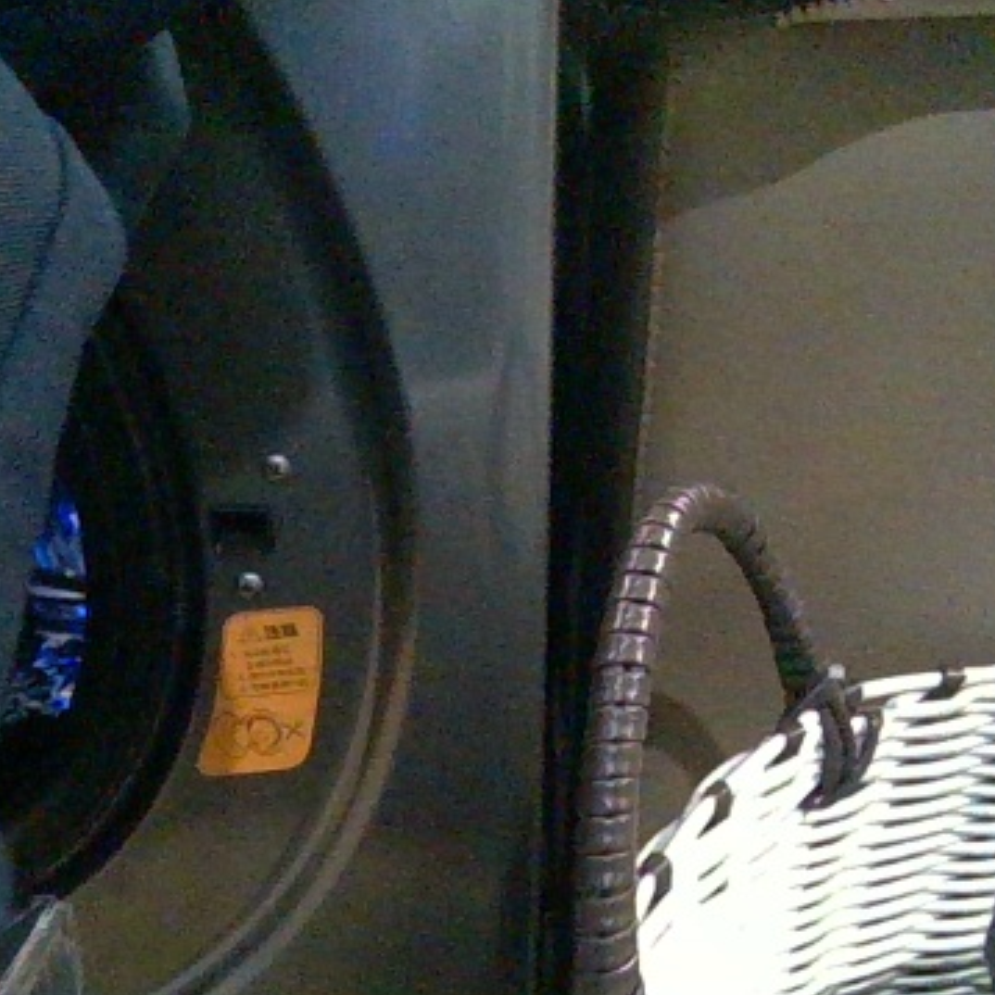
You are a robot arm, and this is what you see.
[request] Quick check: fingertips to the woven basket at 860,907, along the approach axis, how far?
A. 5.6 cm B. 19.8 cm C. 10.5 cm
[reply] B
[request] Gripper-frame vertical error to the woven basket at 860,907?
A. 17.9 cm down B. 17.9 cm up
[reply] A
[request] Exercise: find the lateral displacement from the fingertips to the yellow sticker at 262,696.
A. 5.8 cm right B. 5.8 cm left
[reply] B
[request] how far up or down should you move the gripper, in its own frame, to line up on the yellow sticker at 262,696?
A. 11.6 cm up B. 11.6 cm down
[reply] B
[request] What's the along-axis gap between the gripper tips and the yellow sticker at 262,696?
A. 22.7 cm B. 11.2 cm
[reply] A
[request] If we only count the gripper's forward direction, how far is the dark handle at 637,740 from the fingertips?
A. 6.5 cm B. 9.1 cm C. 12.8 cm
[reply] B
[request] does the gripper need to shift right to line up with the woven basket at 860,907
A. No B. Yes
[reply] B
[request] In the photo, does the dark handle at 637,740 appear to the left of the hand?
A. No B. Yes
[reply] A
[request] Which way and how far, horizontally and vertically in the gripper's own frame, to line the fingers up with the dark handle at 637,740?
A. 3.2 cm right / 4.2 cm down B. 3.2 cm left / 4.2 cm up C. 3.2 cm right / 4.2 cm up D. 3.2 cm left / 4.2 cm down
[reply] A
